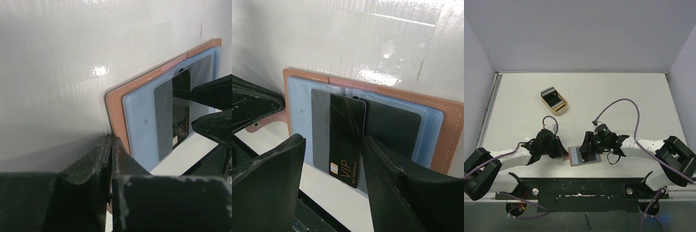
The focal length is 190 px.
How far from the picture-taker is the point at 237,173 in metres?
0.067

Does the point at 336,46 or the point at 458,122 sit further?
the point at 336,46

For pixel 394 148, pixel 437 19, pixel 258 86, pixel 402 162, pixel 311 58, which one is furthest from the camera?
pixel 258 86

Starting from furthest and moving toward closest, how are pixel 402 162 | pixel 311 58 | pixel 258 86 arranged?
pixel 258 86 → pixel 311 58 → pixel 402 162

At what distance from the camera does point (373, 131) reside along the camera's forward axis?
0.483 feet

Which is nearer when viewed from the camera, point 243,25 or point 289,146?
point 289,146

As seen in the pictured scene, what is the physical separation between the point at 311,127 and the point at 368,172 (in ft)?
0.268

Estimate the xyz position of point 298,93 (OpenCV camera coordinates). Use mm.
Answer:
(-48, -21, 180)

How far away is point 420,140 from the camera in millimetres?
131

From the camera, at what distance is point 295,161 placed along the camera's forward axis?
11.3 cm

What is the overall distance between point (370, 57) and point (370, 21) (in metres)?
0.024

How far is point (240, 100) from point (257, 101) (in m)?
0.016

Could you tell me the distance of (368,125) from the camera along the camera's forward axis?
0.148 meters

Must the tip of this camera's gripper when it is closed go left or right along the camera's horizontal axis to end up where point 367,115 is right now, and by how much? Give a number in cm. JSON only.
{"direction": "right", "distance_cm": 2.6}

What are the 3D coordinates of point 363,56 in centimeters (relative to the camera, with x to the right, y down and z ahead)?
(1.1, -4.4, 14.0)

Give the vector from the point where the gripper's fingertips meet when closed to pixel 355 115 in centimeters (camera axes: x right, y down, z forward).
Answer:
(1.7, -1.8, 0.1)

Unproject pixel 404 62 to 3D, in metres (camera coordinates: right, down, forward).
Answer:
(0.037, -0.035, 0.126)

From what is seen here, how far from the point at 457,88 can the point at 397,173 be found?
2.86 inches

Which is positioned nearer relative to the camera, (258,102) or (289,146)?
(289,146)

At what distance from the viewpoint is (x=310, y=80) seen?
0.566 ft

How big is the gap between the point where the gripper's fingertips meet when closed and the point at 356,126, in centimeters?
2.1

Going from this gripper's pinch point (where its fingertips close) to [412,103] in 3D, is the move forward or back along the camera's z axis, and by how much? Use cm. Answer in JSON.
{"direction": "back", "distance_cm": 2.0}

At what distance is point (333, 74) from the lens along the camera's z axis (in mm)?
160

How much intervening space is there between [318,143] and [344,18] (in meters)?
0.113

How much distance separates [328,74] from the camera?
16.3 cm

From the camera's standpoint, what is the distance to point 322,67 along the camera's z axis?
164 mm

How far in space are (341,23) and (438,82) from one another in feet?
0.266
